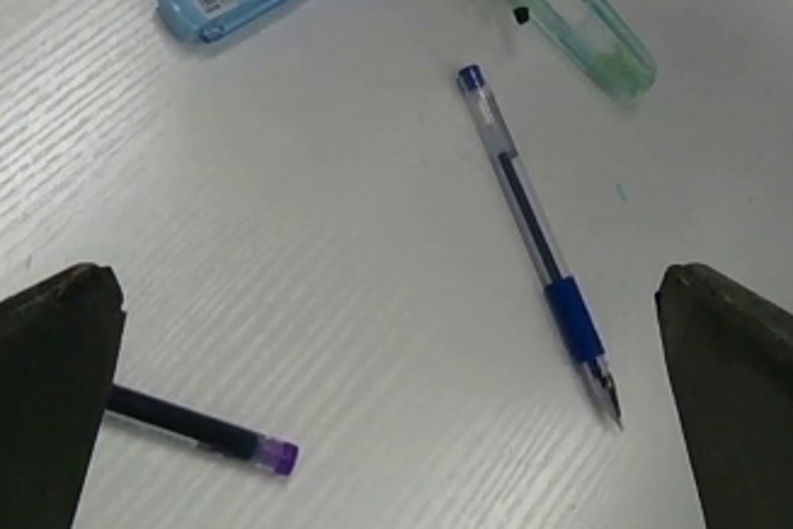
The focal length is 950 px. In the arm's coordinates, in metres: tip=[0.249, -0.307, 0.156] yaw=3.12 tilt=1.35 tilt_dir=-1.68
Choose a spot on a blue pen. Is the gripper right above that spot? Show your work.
Blue pen: at (580, 340)
Spot straight below the gripper: (216, 433)
Error right in the picture: about 0.121 m
Error up in the picture: about 0.040 m
Picture right, in the arm's axes = (cos(yaw), sin(yaw)) = (cos(3.12), sin(3.12)) = (-1.000, 0.022)
Picture up, in the arm's axes = (-sin(yaw), cos(yaw)) = (-0.022, -1.000)
Move = error right * picture right + error up * picture up = 0.121 * (-1.000, 0.022) + 0.040 * (-0.022, -1.000) = (-0.122, -0.037) m
Target = tip + move = (0.249, -0.307) + (-0.122, -0.037) = (0.127, -0.344) m
Length of the move = sqrt((-0.122)^2 + (-0.037)^2) = 0.127 m
Lined up (within 0.02 m)? 0.127 >= 0.02, so no
